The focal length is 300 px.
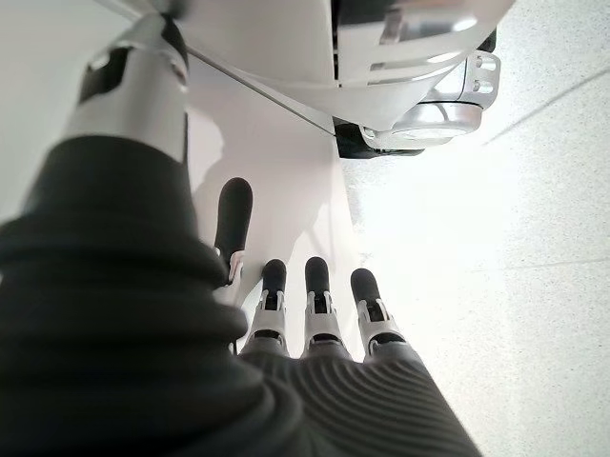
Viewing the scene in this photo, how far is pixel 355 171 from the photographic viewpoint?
0.616m

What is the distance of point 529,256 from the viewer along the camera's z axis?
53.5 cm

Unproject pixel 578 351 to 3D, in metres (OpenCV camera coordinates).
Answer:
(0.511, 0.245, 0.532)

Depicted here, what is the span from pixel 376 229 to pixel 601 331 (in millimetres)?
400

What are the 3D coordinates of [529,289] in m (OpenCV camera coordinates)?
(0.432, 0.139, 0.541)

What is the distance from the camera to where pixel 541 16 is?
53.0cm

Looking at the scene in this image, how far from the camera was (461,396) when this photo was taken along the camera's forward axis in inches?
23.51

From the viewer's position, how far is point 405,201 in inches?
23.19

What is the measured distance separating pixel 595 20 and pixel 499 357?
613 mm

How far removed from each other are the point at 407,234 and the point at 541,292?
0.235m

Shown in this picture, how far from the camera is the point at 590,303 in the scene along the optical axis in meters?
0.519

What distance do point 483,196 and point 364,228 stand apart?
213 mm

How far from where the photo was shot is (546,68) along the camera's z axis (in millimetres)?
545

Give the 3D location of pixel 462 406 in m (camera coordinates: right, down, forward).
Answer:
(0.348, 0.381, 0.599)

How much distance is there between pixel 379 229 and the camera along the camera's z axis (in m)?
0.608

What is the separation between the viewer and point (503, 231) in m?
0.542

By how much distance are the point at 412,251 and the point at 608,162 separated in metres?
0.326

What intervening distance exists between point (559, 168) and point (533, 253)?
0.490ft
